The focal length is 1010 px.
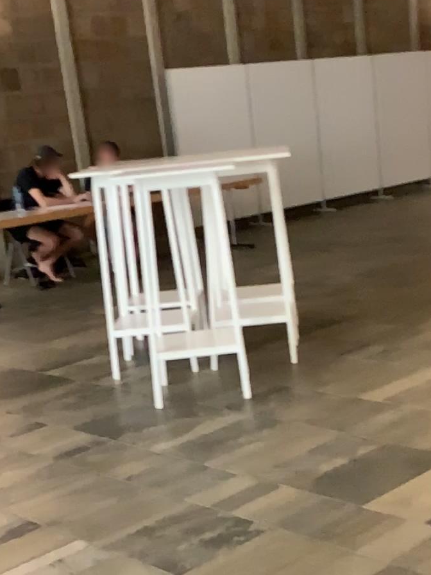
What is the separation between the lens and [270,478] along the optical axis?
156 inches

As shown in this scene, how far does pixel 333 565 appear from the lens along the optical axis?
124 inches

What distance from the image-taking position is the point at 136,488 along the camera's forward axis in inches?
159

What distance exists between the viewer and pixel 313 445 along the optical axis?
4.28m

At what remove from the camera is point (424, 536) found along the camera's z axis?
3284mm
